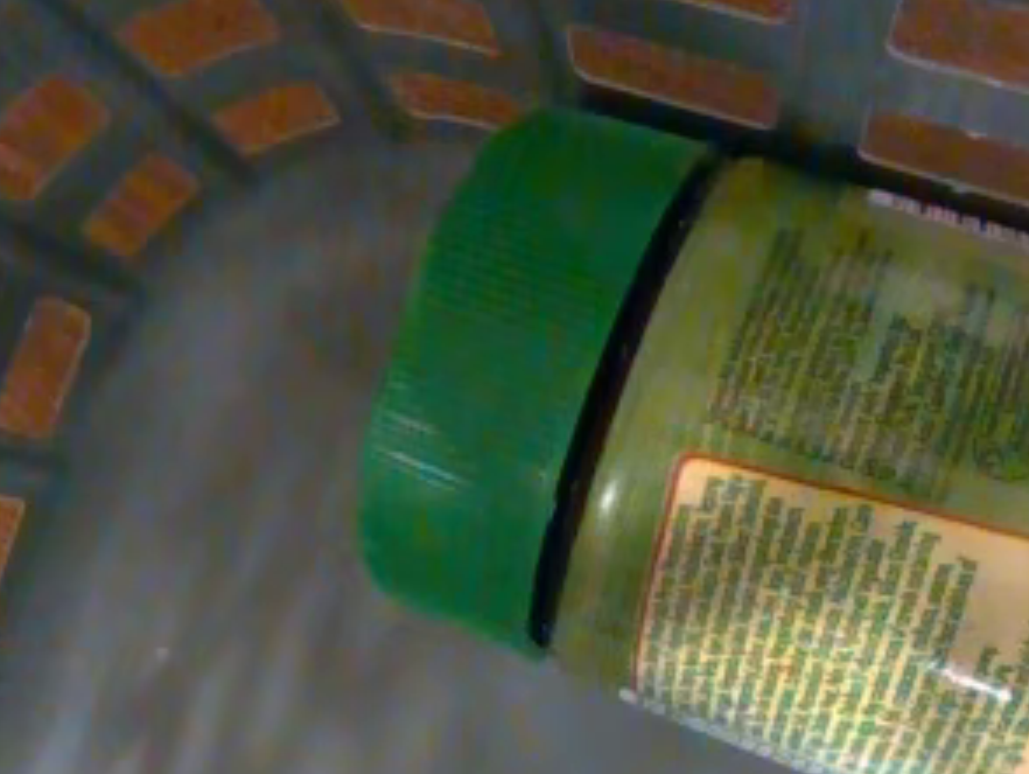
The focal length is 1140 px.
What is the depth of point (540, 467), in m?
0.113
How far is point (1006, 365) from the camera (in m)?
0.105
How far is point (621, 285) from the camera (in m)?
0.112
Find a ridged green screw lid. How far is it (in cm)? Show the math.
Position in the image: (558, 208)
Opposite edges: (429, 611), (593, 115)
Size in pixels = sqrt((593 - 429)^2 + (611 - 115)^2) = 522 px
Actual size ≈ 5.8 cm
Distance from the camera = focal length * actual size / size in pixels = 1140 * 5.8 / 522 = 12.7 cm
